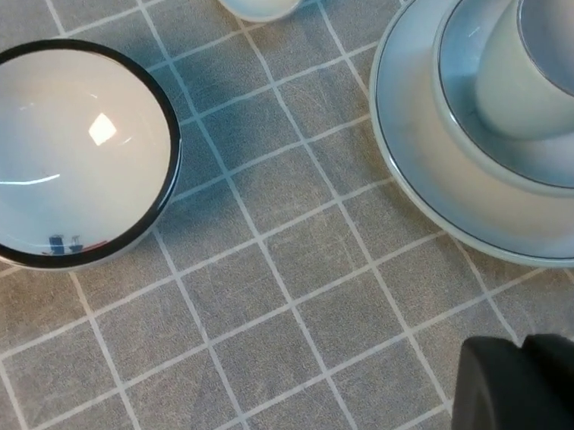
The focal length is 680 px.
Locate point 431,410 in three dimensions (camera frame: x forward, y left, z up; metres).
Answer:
(0.351, -0.072, -0.099)

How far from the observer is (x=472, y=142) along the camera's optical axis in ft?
1.120

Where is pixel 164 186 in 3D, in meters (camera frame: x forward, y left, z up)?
(0.313, 0.056, 0.013)

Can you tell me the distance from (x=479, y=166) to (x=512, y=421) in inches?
10.53

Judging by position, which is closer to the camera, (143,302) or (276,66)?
(143,302)

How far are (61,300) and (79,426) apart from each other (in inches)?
2.46

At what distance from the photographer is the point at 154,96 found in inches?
12.76

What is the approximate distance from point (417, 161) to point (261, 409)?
154mm

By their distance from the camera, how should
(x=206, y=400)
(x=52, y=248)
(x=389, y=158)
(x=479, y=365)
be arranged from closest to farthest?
(x=479, y=365) → (x=52, y=248) → (x=206, y=400) → (x=389, y=158)

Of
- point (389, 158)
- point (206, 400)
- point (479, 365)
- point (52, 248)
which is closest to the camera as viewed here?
point (479, 365)

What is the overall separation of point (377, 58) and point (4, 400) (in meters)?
0.263

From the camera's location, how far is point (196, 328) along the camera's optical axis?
347 millimetres

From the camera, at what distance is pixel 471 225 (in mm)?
364

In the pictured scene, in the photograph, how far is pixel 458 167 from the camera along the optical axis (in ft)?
1.212

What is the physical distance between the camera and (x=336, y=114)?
1.289ft

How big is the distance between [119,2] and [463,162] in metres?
0.214

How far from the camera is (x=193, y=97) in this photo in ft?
1.257

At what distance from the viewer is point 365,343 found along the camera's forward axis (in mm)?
356

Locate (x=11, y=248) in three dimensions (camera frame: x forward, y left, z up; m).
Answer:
(0.298, 0.122, -0.015)

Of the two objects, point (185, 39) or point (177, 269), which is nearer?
point (177, 269)

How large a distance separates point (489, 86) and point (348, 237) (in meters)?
0.104

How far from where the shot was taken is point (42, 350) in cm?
33.5
